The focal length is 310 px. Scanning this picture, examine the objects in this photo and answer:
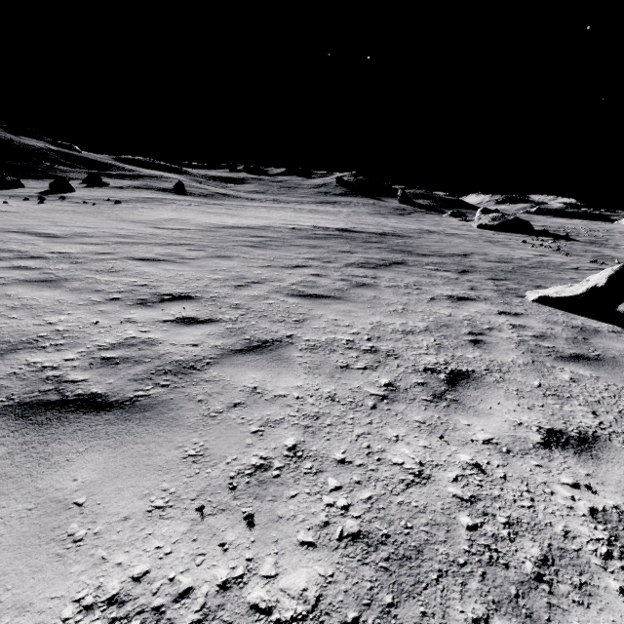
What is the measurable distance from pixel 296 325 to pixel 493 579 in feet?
10.8

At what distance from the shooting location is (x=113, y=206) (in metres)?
20.4

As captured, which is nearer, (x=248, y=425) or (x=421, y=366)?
(x=248, y=425)

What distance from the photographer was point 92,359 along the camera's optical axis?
2.93 metres

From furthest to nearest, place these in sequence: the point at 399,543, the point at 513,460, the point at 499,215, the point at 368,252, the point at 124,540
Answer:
the point at 499,215
the point at 368,252
the point at 513,460
the point at 399,543
the point at 124,540

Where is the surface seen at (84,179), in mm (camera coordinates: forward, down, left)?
(42812, -18128, 31240)

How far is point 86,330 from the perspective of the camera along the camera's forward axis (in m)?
3.52

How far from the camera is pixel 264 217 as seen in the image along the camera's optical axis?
21922 millimetres

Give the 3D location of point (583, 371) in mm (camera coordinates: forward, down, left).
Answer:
(3863, 742, -3362)

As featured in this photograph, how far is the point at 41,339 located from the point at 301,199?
62665mm

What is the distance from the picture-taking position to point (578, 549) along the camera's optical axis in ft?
5.34

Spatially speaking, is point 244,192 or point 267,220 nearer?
point 267,220

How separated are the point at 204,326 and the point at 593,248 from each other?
3269 centimetres

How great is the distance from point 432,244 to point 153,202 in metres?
22.1

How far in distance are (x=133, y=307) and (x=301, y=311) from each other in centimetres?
241

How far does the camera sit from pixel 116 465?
1830 mm

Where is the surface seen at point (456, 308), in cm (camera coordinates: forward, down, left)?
(606, -7, -281)

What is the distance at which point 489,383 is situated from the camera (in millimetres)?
3314

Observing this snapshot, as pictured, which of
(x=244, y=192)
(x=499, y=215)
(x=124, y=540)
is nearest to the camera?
(x=124, y=540)

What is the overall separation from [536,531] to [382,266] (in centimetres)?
859

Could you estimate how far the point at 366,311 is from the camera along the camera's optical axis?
529 cm

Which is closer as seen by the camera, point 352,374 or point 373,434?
point 373,434

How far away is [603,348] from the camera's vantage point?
4.77 m
